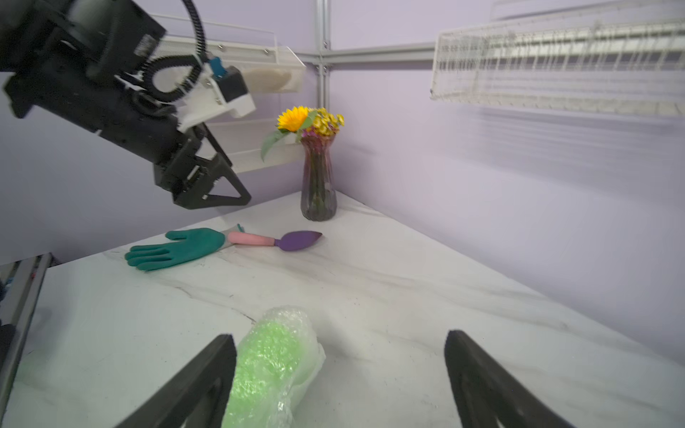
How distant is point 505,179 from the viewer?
47.9cm

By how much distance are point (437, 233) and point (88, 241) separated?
0.834m

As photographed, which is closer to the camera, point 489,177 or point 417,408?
point 417,408

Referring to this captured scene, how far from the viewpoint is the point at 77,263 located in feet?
1.621

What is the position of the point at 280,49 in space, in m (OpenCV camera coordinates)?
(-0.155, -0.383, 0.589)

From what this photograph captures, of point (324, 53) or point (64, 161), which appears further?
point (324, 53)

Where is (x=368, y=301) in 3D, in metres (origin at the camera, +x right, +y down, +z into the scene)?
(0.048, 0.148, 0.441)

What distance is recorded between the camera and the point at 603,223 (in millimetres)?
391

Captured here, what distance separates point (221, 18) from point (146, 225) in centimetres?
51.2

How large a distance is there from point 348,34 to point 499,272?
0.697 meters

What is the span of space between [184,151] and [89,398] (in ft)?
1.004

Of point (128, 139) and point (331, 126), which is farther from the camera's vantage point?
point (331, 126)

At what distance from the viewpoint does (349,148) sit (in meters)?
0.793

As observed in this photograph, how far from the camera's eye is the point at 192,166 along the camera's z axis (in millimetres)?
284

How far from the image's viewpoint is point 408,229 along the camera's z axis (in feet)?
2.172

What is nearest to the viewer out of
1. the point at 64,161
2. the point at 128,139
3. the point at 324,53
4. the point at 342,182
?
the point at 128,139

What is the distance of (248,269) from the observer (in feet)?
1.641

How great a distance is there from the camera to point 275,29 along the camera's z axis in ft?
2.111

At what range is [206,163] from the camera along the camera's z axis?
28.7cm

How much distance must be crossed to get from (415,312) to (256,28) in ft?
2.395

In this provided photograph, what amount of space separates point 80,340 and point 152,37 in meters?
0.412

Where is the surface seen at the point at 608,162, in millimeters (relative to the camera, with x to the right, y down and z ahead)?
(404, -73, 370)

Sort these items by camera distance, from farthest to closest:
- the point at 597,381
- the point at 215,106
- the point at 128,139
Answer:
the point at 597,381 → the point at 215,106 → the point at 128,139
